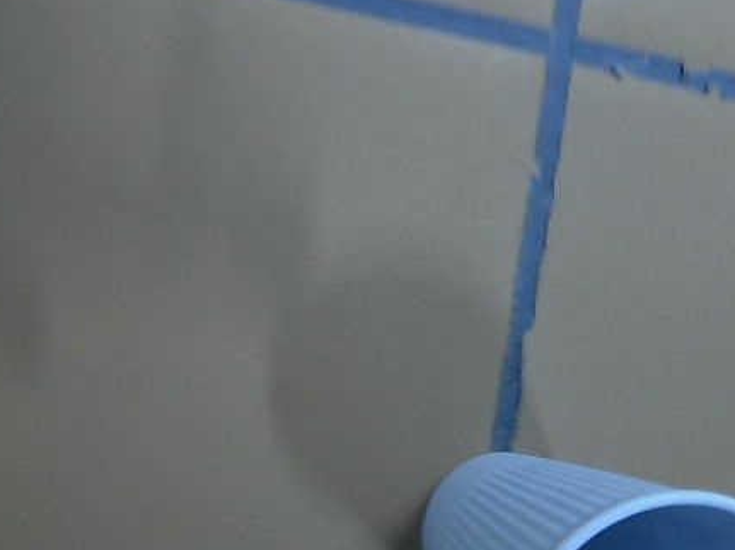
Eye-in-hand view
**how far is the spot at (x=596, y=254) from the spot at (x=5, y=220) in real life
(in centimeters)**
20.0 cm

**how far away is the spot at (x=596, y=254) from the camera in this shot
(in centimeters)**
28.7 cm

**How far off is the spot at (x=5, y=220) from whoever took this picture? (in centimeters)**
24.8 cm

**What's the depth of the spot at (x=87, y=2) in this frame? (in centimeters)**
25.2 cm

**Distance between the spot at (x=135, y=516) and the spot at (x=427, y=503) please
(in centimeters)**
9.7 cm

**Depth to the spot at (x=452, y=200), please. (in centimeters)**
27.6 cm

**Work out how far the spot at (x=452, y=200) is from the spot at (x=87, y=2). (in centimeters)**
13.7 cm

